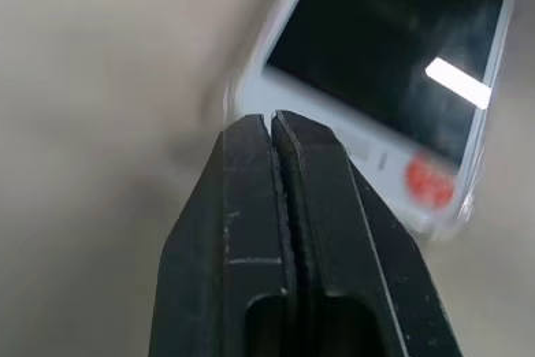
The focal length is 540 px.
### If this photo were flipped top-to-bottom, on which side would the phone appear, right or left?
right

### With pixel columns counted from the left edge, is the centre column minus the phone's column negative or positive?
negative

